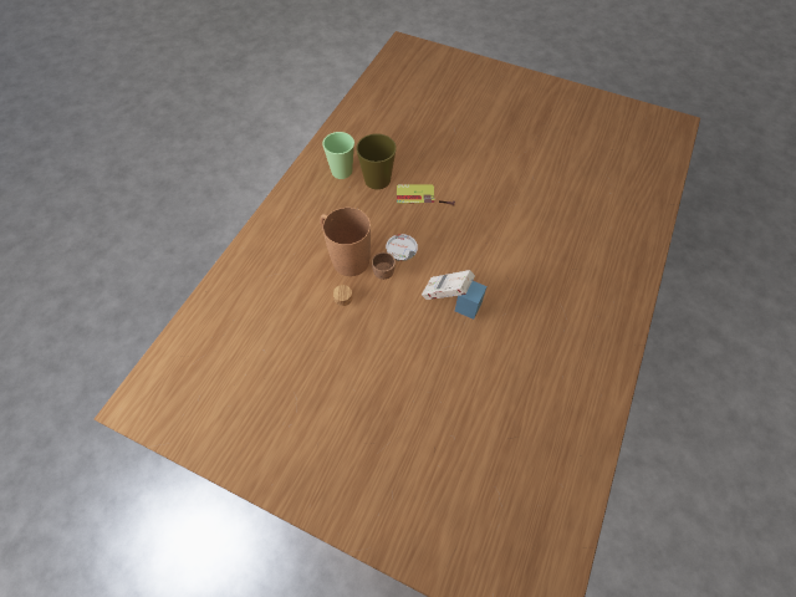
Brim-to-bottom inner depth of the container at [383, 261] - 31 mm
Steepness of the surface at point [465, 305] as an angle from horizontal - 89°
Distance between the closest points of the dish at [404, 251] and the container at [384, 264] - 11 mm
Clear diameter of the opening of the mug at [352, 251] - 88 mm
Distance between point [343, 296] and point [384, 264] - 121 mm
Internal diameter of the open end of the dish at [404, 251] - 61 mm
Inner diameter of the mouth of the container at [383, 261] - 43 mm
